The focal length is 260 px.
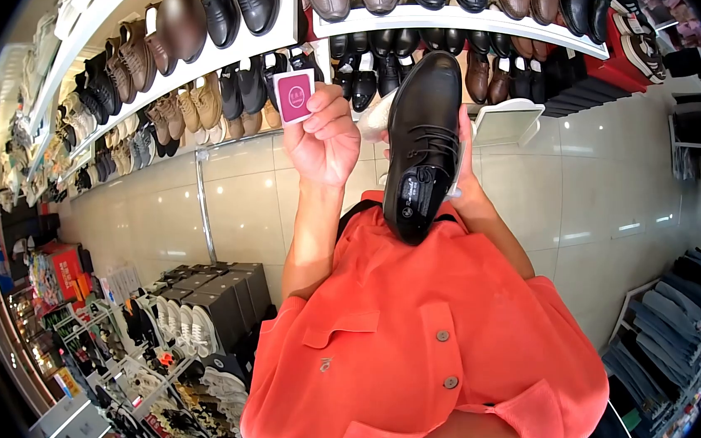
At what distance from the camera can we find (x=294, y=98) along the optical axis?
203mm

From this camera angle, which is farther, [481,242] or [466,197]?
[466,197]

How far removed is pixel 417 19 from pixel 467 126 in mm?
381

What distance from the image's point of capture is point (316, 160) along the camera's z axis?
26.8 cm

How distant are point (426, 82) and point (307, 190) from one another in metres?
0.22

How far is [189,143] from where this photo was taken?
4.370 ft

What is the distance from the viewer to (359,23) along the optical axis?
46.7 cm

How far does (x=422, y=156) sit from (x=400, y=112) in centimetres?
9.2

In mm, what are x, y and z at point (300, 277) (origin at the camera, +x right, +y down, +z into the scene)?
(-71, 83, 354)

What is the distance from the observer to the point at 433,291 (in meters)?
0.26

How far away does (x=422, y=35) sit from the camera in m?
0.81

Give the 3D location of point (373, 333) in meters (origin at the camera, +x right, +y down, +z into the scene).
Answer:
(0.022, 0.112, 0.230)

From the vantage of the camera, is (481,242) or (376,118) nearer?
(481,242)

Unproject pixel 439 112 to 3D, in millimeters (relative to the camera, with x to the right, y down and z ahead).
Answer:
(120, -145, 312)

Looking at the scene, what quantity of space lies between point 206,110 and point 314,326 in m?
1.04

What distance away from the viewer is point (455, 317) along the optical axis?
22.6 centimetres

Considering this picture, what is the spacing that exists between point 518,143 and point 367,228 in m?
1.34

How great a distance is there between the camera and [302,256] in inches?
13.61

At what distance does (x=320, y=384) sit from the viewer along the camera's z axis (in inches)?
7.89

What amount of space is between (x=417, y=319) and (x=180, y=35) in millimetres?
881
